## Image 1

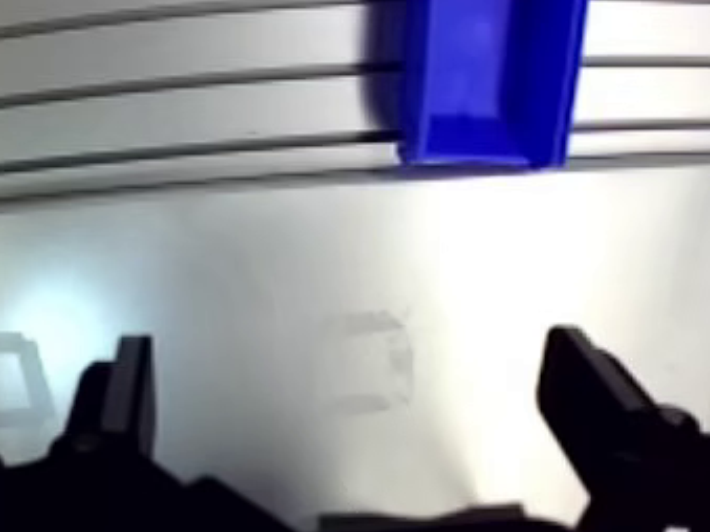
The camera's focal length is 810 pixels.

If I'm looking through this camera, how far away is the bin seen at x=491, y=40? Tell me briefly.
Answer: Around 54.2 cm.
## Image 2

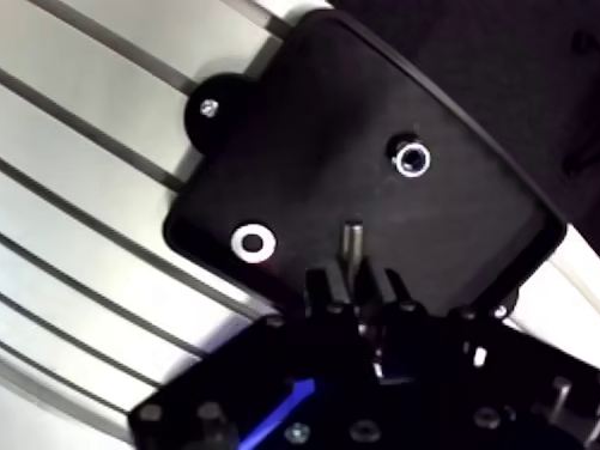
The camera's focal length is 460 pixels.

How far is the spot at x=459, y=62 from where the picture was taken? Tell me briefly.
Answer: It's about 112.4 cm away.
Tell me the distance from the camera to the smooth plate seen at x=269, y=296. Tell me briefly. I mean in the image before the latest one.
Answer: It's 60.4 cm away.
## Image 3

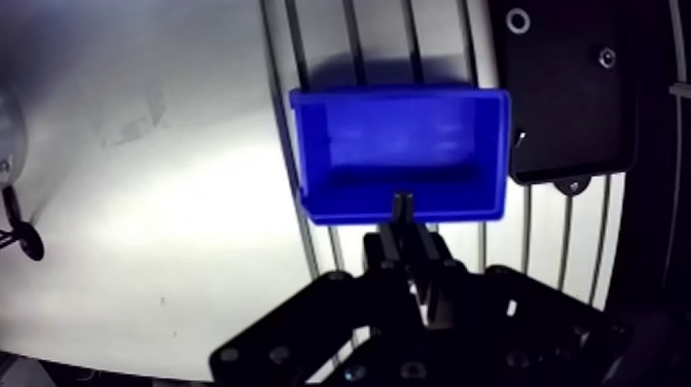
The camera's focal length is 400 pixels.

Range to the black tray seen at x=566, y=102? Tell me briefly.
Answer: 31.7 cm from the camera.
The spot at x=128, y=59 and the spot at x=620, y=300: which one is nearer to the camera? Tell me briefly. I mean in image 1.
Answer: The nearer one is the spot at x=128, y=59.
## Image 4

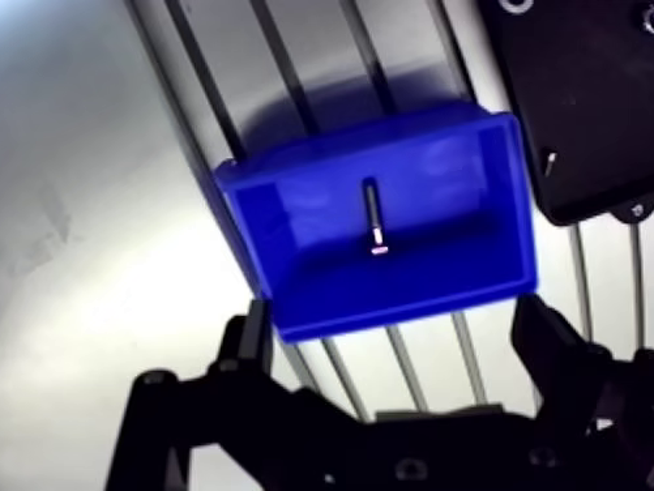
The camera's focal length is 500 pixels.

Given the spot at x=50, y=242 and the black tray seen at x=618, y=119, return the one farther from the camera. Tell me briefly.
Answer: The farther one is the spot at x=50, y=242.
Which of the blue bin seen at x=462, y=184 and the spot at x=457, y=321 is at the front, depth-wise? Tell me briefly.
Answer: The blue bin seen at x=462, y=184 is closest.
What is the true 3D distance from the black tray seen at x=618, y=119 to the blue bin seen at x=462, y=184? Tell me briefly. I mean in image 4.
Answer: 11.9 cm
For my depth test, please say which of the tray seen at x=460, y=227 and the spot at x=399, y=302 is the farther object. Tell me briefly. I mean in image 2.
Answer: The tray seen at x=460, y=227 sits farther back.
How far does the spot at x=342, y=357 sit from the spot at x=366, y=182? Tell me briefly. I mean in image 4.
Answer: Just about 14.2 cm.
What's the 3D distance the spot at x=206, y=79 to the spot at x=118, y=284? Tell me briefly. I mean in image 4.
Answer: ~16.8 cm
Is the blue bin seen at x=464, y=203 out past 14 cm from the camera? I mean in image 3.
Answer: yep
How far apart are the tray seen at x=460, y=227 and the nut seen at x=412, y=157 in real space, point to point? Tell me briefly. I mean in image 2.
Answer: roughly 5.9 cm
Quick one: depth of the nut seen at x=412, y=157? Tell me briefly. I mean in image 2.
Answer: 23.1 cm, roughly.
